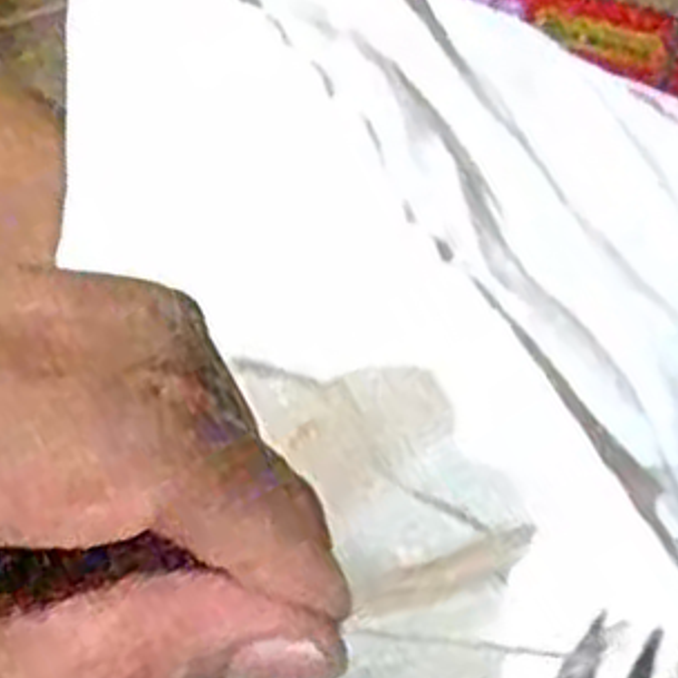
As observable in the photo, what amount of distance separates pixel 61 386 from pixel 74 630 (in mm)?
38

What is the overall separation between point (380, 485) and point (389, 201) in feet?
0.174

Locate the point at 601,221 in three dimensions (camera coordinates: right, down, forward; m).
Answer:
(0.048, -0.022, 0.294)

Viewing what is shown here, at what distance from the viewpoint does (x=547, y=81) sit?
31.0 centimetres

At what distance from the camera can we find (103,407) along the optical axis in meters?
0.194

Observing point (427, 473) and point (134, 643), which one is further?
point (427, 473)

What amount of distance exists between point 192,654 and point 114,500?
3.2 centimetres

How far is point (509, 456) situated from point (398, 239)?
0.150 ft

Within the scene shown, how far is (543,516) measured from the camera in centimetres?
25.5

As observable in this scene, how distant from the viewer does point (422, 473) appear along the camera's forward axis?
26.2cm

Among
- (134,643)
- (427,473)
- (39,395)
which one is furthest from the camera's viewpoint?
(427,473)

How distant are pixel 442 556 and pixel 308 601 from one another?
0.159 ft

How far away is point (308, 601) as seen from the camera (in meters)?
0.213

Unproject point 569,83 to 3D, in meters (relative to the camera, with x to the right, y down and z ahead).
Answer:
(0.045, -0.050, 0.310)

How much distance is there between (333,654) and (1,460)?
5.9 centimetres

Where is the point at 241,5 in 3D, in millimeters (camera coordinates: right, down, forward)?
(-19, -65, 306)

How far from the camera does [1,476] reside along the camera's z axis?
0.188m

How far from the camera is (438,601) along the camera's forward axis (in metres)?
0.253

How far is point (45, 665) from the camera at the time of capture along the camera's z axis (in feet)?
0.689

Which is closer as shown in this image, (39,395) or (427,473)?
(39,395)

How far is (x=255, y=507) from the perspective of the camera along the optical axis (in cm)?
20.6

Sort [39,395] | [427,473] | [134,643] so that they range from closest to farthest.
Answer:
[39,395] < [134,643] < [427,473]
